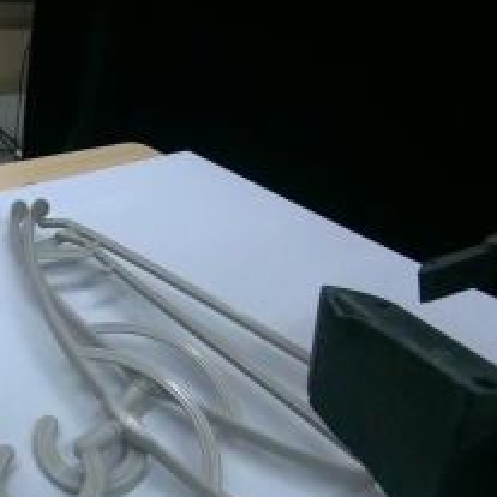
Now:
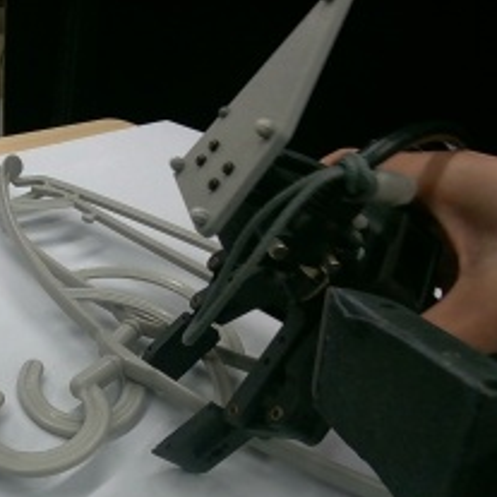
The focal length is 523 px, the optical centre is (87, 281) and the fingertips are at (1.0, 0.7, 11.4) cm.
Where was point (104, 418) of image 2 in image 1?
[101, 483]
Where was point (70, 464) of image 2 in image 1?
out of view
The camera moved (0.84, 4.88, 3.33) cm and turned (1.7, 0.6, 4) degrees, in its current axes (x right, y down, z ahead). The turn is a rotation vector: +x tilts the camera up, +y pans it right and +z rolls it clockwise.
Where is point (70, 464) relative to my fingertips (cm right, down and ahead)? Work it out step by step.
In image 1: out of view, so can't triangulate
Depth ≈ 21.7 cm
Right of the camera = (x − centre x) × depth / focal length = (70 − 87) × 21.7 / 523 = -0.7 cm
Down from the camera = (y − centre y) × depth / focal length = (464 − 281) × 21.7 / 523 = 7.6 cm
From the fingertips = (right, down, depth) − fingertips = (-0.7, 7.6, 21.7) − (1.0, 0.7, 11.4) = (-1.7, 6.9, 10.3) cm
Would the fingertips close on that exact spot? no
